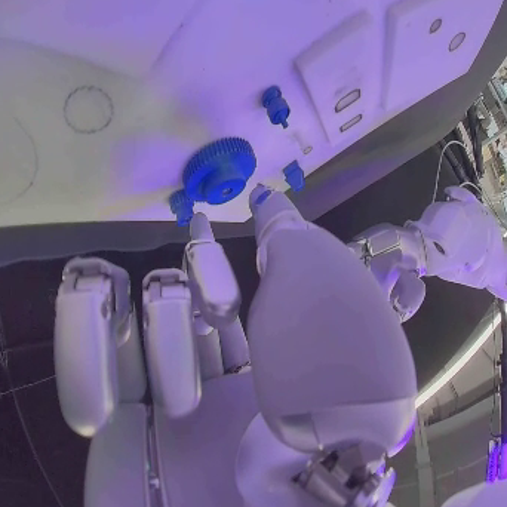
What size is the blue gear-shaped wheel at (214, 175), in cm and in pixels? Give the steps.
True span ≈ 5.7 cm
Endpoints: (191, 199), (248, 142)
Span in pixels = √((248 − 191)² + (199 − 142)²) = 81 px
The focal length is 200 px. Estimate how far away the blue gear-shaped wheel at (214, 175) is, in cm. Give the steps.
Distance from the camera = focal length × true span / span in pixels = 200 × 5.7 / 81 = 14.1 cm
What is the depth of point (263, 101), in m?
0.114
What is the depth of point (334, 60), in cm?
9.4
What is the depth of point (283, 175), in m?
0.238
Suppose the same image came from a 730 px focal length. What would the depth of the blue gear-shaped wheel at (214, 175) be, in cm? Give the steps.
Distance from the camera = focal length × true span / span in pixels = 730 × 5.7 / 81 = 51.4 cm
